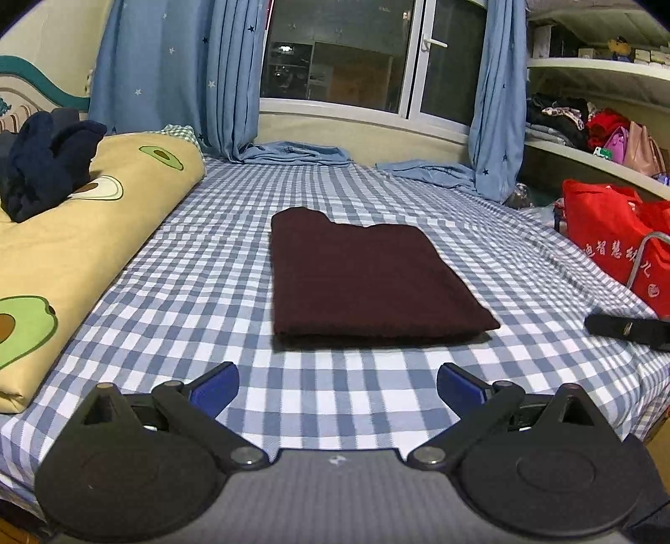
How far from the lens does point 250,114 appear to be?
1.189 metres

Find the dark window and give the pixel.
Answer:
(335,63)

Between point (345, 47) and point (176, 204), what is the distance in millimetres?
1332

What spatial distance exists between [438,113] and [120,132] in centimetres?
173.6

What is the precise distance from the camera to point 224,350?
0.304m

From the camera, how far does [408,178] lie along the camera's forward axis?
4.544 feet

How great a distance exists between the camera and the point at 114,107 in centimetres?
106.3

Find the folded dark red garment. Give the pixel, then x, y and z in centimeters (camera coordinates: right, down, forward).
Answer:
[364,276], at (3.6, -1.7, 40.3)

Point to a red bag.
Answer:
(612, 243)

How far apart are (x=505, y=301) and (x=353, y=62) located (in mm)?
1535

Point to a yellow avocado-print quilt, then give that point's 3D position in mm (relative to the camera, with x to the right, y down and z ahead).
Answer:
(84, 234), at (-355, -77, 323)

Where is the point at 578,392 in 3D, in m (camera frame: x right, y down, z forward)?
(0.079, 0.034, 0.074)

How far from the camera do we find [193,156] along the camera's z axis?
79.3 cm

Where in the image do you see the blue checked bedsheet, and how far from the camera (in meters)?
[218, 268], 0.450 meters

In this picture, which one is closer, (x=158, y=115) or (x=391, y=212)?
(x=391, y=212)

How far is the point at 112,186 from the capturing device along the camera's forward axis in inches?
16.30

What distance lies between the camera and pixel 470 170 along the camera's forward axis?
1.410m

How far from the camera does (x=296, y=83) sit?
4.488 ft

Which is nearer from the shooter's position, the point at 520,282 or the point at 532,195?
the point at 520,282

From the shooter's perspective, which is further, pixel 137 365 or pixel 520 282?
pixel 520 282

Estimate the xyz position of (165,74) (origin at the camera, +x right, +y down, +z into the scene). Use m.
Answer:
(-0.824, -1.033, 1.043)

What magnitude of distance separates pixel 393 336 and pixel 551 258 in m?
0.618
